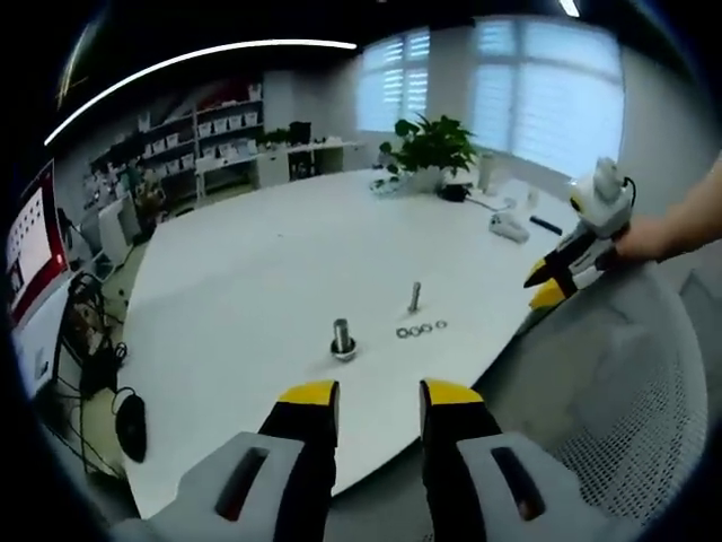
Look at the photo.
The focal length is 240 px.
Is the gap between the camera and the spot at (401, 374) smaller than 0.2 m? True or false?
False.
How far away from the viewer does the spot at (214, 134) sit?
Estimated at 3.375 m.
From the camera's point of view, which is nearer: the plant at pixel (436, 145) or the spot at (281, 339)?
That's the spot at (281, 339).
Work out how far the spot at (379, 474) is from the camera's viewpoint.
Around 0.198 m.
Say how far the plant at pixel (436, 145) is from the spot at (213, 405).
1.027 m
What is the direct line distance between the spot at (297, 226) and the spot at (387, 89)?
Roughly 3.573 m.
From where this photo was taken, how far away is the spot at (213, 405)?
0.237 m or so.
